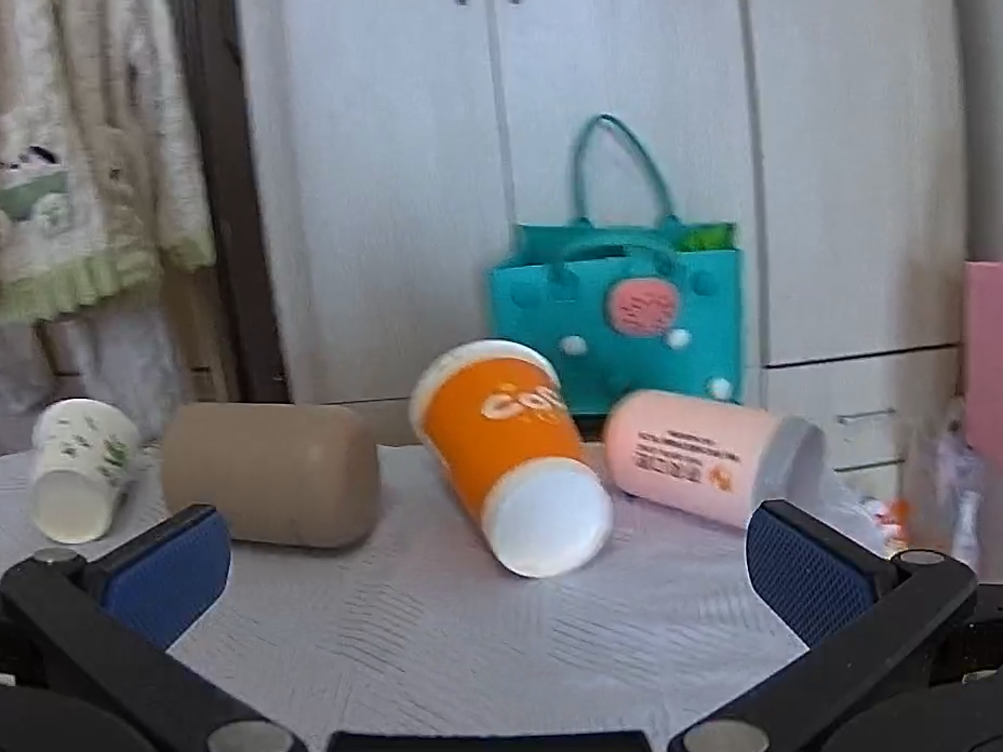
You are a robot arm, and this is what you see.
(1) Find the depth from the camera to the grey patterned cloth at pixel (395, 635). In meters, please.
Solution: 0.335 meters
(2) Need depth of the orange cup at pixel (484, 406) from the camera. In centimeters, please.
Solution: 41.8 centimeters
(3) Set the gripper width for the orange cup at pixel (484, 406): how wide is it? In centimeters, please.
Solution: 7.0 centimeters
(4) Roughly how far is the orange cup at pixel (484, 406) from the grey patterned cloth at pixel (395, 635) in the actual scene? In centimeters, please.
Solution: 13.2 centimeters
